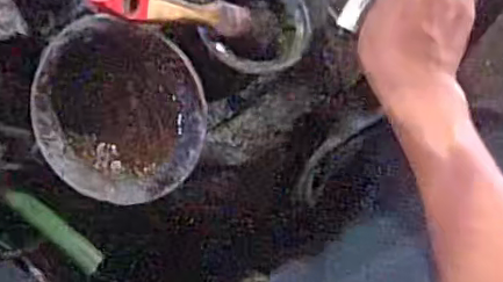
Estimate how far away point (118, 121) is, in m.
0.444
